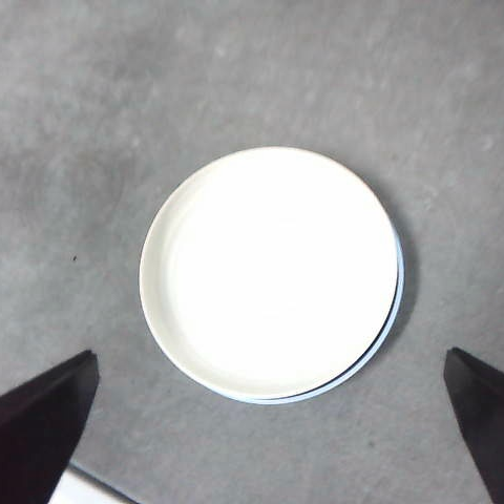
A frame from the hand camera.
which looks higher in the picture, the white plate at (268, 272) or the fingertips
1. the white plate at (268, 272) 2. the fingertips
1
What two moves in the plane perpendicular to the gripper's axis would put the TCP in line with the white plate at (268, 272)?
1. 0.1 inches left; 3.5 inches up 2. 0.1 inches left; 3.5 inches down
2
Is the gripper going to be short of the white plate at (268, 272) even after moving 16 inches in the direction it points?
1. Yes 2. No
2
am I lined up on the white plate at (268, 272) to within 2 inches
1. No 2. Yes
1
